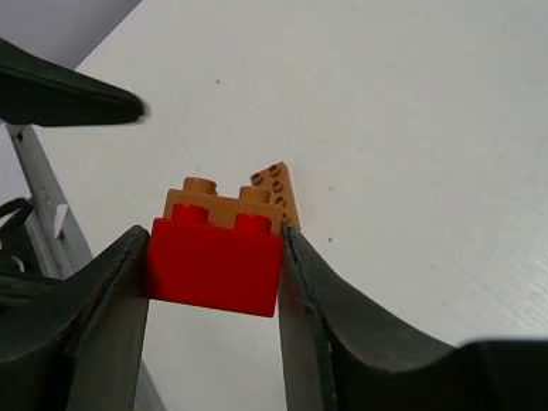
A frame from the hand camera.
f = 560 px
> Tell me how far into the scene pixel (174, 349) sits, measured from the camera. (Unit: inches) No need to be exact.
17 inches
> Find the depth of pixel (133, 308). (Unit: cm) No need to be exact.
12 centimetres
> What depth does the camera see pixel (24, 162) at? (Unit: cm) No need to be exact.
68 centimetres
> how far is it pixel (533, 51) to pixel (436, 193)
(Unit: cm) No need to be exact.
13 centimetres
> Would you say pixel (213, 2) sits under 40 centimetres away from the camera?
no
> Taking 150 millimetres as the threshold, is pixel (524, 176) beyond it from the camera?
yes
